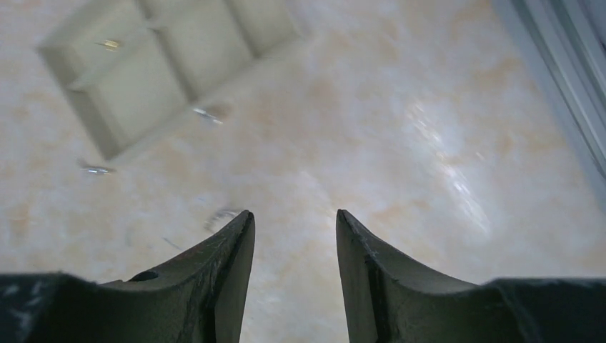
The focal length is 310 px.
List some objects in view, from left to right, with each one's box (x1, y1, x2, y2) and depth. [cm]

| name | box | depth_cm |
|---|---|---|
| white compartment tray | [39, 0, 299, 164] | 30.4 |
| small silver metal part | [78, 159, 116, 176] | 33.8 |
| small brass part | [96, 40, 121, 51] | 30.2 |

